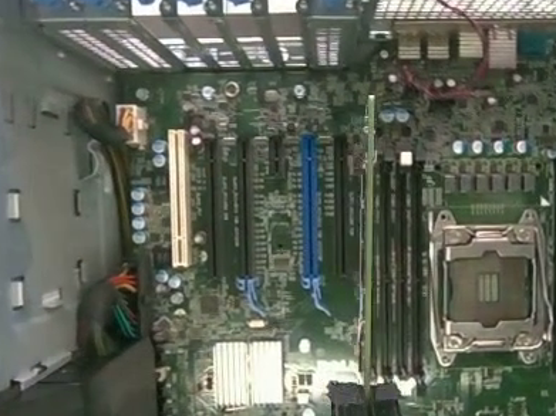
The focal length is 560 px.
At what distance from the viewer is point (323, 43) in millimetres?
297

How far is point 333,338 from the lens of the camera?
1.193 feet

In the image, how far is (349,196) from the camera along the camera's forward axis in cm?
36.0

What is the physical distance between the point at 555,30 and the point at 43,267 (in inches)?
12.45

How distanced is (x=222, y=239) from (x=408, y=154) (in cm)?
13.0

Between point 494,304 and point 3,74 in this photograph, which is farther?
point 494,304

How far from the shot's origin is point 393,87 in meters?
0.356

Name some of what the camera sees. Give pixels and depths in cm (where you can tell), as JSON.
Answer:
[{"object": "empty processor socket", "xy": [489, 291], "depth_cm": 35.1}, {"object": "ram", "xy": [370, 220]}]

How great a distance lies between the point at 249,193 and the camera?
36.6 cm

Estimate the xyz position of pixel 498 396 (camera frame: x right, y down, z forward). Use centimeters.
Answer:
(14.7, 12.6, 35.5)

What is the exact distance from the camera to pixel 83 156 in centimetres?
32.7

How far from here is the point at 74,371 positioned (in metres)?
0.277

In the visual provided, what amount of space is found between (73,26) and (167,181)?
0.119 m

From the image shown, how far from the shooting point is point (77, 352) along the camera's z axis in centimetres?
30.1

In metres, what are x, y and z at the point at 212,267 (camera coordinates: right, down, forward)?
(-0.040, 0.038, 0.359)

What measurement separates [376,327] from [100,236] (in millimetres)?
179

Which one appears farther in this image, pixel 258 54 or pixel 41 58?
pixel 258 54
